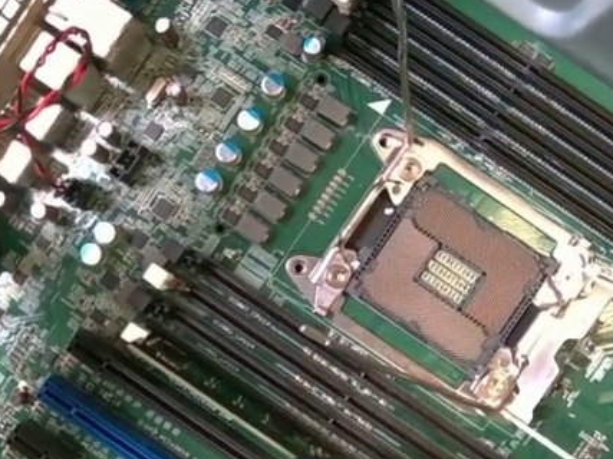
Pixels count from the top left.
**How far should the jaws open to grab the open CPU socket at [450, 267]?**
~6.0 cm

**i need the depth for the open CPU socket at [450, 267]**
~20.8 cm

